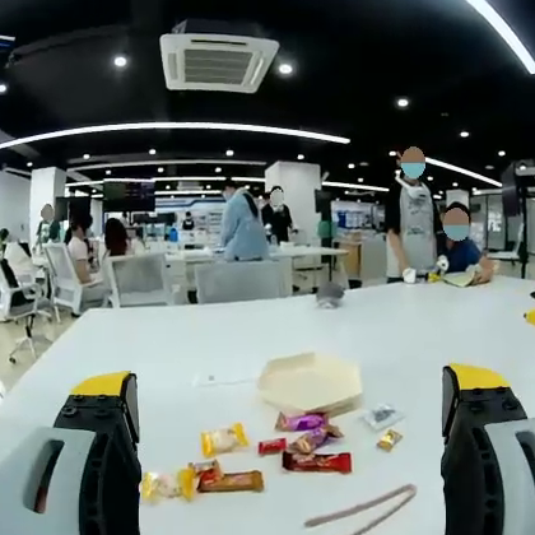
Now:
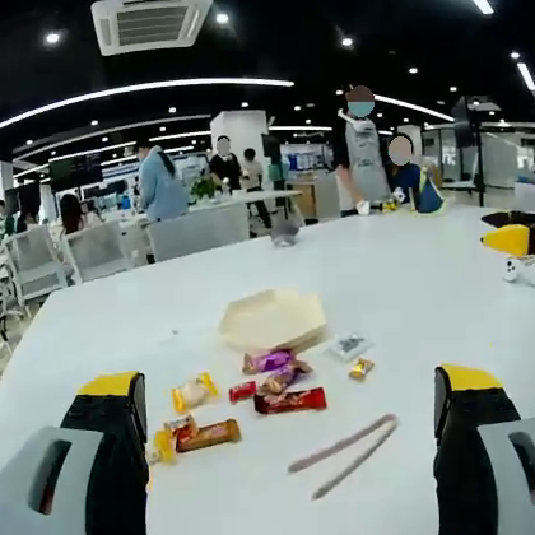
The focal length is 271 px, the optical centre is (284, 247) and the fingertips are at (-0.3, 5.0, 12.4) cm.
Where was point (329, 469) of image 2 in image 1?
[344, 527]
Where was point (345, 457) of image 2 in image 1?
[362, 519]
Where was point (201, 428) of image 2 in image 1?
[226, 474]
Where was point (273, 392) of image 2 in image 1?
[302, 452]
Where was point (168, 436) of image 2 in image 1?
[192, 475]
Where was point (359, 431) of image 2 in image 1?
[378, 497]
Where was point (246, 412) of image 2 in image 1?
[273, 466]
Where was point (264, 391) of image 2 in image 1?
[293, 449]
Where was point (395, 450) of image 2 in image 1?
[410, 516]
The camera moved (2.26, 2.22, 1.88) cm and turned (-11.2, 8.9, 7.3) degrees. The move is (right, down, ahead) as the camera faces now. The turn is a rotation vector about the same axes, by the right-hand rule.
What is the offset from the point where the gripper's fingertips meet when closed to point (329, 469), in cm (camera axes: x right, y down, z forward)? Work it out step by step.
In image 1: (344, 527)
Lens distortion: too large to triangulate
Estimated depth: about 21.5 cm
Right of the camera: about 4.8 cm
Down from the camera: about 24.0 cm
From the fingertips = (right, down, depth) - fingertips = (4.8, 24.0, 21.5) - (-0.3, 5.0, 12.4) = (5.1, 19.0, 9.1) cm
Between the fingers? no
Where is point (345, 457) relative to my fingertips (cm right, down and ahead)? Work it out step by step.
In image 1: (362, 519)
Lens distortion: too large to triangulate
Estimated depth: about 22.7 cm
Right of the camera: about 6.8 cm
Down from the camera: about 23.4 cm
From the fingertips = (right, down, depth) - fingertips = (6.8, 23.4, 22.7) - (-0.3, 5.0, 12.4) = (7.1, 18.4, 10.3) cm
Between the fingers? no
